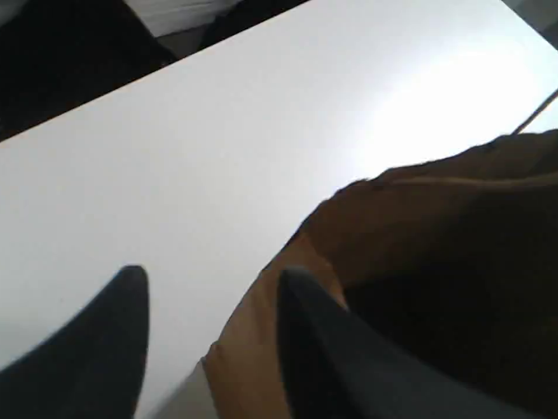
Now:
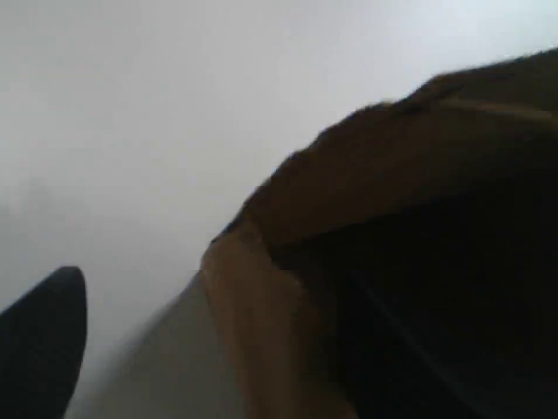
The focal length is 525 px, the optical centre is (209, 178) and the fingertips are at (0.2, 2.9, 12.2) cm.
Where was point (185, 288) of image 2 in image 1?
[192, 372]
